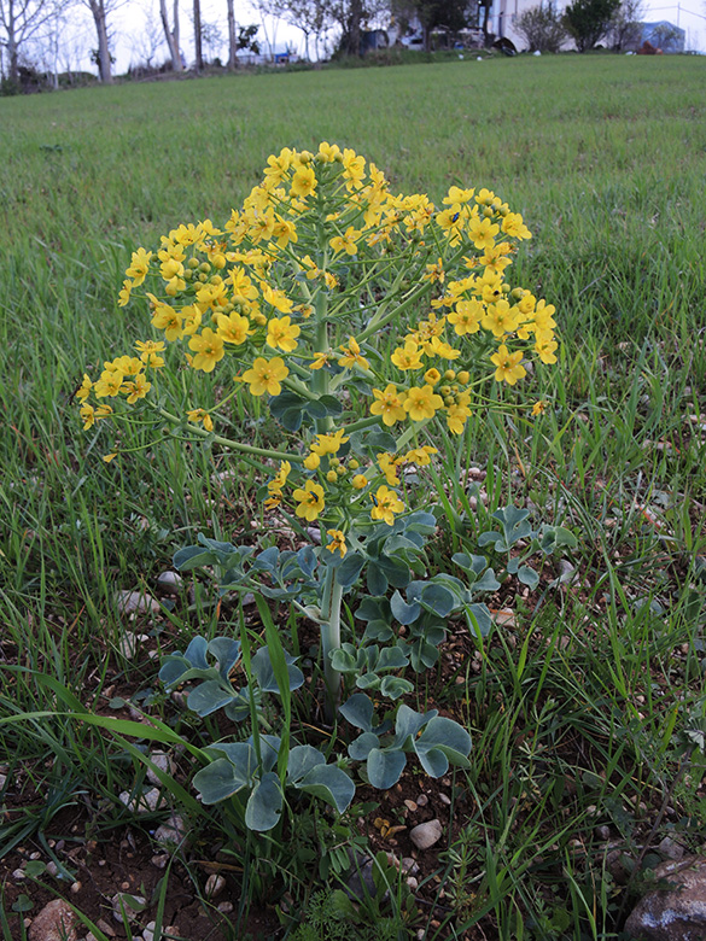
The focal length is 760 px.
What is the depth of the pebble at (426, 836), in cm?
56.0
